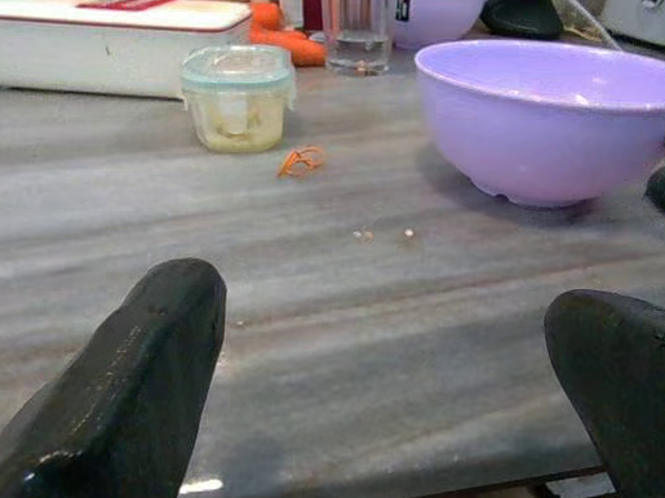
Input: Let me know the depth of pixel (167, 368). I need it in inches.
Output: 2.8 in
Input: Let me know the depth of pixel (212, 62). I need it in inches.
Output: 12.8 in
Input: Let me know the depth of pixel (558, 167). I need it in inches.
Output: 8.9 in
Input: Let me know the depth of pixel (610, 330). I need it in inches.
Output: 3.3 in
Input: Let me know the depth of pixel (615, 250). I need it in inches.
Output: 9.4 in
